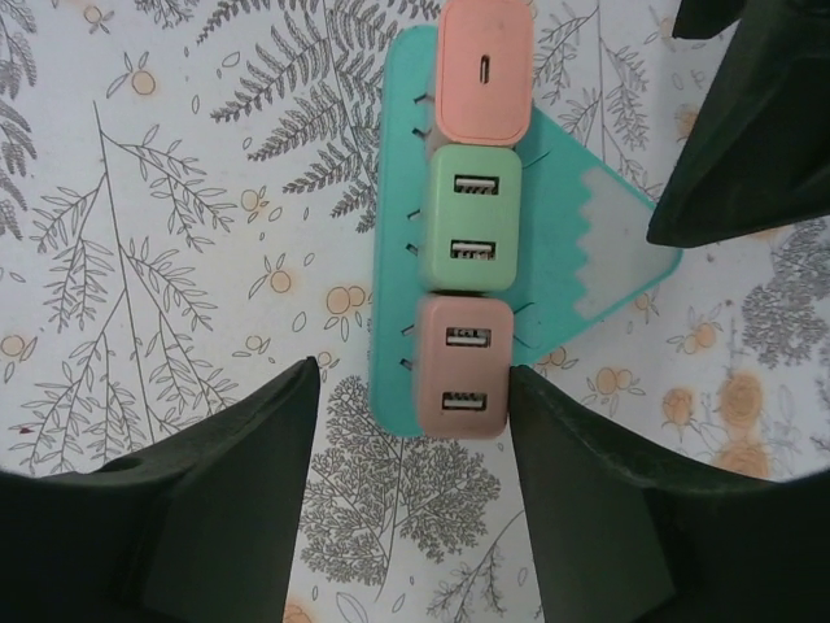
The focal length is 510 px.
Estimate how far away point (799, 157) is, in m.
0.101
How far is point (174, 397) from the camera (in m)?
0.197
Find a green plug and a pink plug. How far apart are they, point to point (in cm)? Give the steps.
Green plug: pixel (468, 253), depth ~ 14.8 cm
Pink plug: pixel (464, 331), depth ~ 15.1 cm
Difference across the image ~ 2.3 cm
Depth difference = 15.1 - 14.8 = 0.3 cm
Total distance = sqrt(difference across the image**2 + depth difference**2) = sqrt(2.3**2 + 0.3**2) = 2.3 cm
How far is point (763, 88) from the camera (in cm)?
8.9
